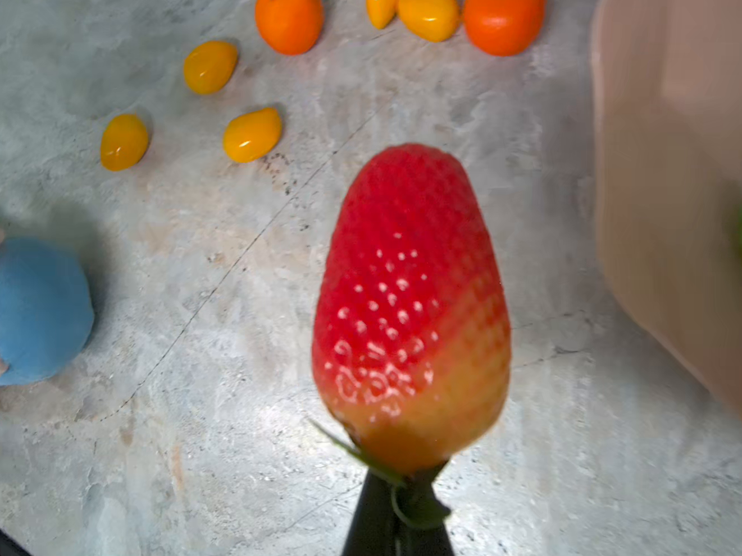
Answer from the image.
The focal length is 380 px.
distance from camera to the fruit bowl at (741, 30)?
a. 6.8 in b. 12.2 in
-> a
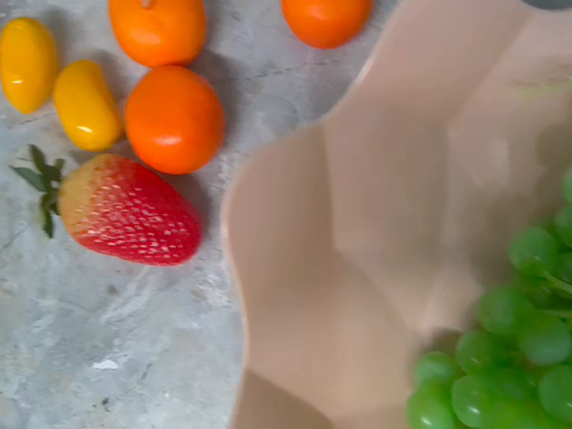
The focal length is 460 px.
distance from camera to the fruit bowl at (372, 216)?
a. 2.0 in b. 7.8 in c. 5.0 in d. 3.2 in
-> b
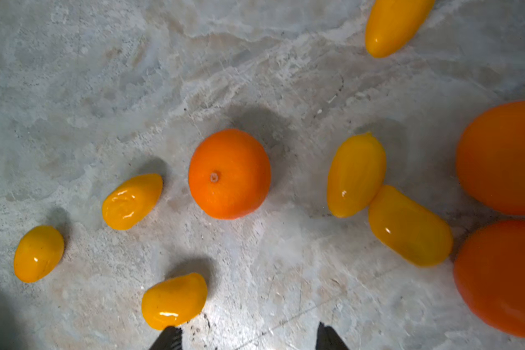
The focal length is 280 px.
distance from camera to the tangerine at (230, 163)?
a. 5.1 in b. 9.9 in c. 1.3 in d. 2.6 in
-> a
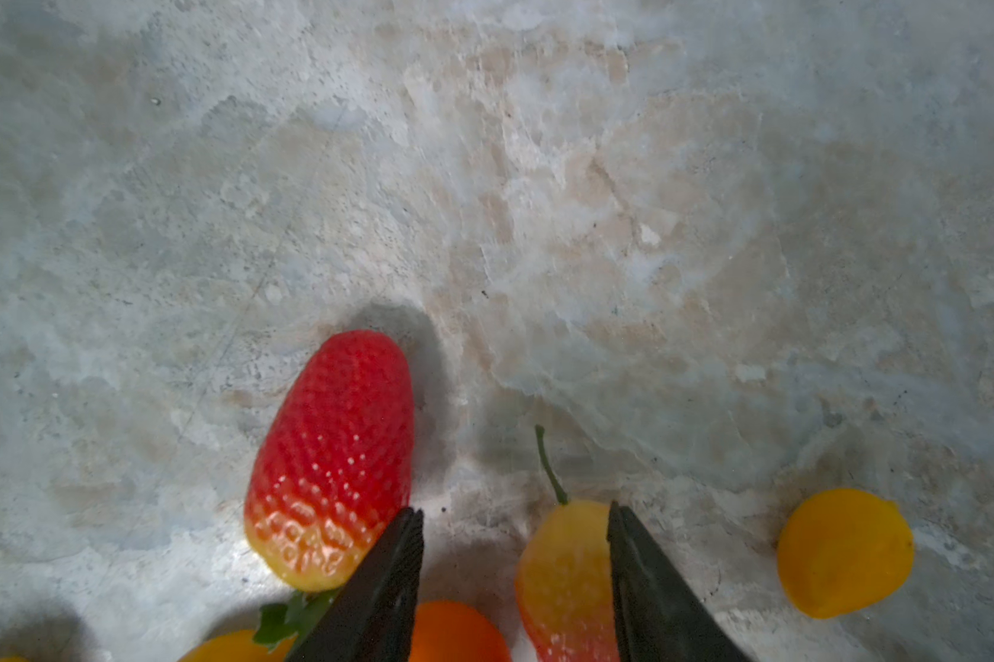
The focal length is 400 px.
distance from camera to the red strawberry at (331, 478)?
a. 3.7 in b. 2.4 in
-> a
